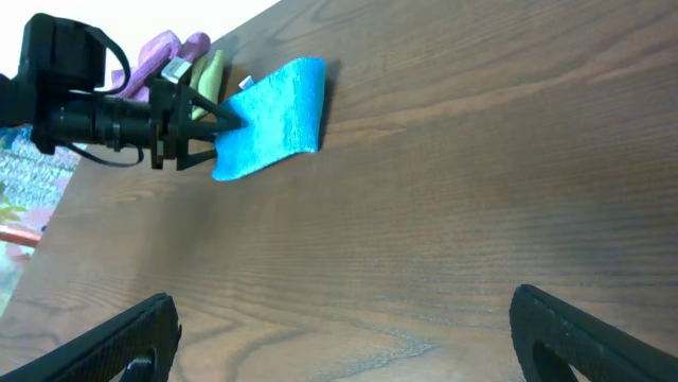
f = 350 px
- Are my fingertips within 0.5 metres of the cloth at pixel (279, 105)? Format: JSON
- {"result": true}
